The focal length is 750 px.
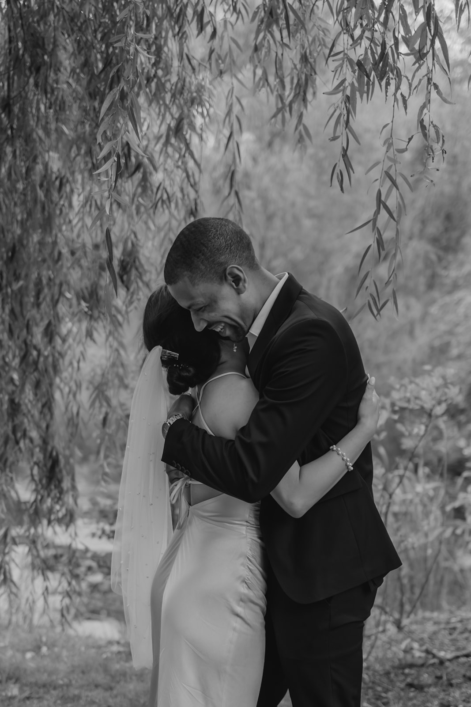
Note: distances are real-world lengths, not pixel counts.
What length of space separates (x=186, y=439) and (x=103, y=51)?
154 cm

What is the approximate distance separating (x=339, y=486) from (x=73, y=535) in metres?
2.28

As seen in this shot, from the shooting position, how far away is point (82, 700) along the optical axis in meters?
3.55

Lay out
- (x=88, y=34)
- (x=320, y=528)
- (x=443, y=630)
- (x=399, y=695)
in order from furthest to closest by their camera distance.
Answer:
(x=443, y=630) → (x=399, y=695) → (x=88, y=34) → (x=320, y=528)

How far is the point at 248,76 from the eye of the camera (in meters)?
6.64

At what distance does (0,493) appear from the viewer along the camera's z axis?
3.56 metres

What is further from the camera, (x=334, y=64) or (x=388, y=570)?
(x=334, y=64)

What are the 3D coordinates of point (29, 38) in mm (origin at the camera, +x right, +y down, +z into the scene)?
(-751, -1148, 2730)

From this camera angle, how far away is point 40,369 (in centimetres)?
336

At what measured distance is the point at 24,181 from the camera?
10.0 feet

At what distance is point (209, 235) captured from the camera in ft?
6.38

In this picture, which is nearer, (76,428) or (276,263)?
(76,428)

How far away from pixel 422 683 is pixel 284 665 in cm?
203

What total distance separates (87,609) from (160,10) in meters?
4.69

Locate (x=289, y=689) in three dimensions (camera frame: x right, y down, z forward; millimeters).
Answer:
(144, 889, 1984)

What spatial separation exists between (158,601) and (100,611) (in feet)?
13.5

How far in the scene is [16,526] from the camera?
3805mm

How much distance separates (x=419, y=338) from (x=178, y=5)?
6071 millimetres

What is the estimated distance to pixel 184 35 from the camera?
266 cm

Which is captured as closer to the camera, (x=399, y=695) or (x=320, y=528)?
(x=320, y=528)

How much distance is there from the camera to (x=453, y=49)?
603 centimetres

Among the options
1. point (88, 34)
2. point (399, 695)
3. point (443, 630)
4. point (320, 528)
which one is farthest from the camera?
point (443, 630)

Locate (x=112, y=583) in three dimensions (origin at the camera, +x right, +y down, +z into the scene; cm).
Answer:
(-39, 72, 236)
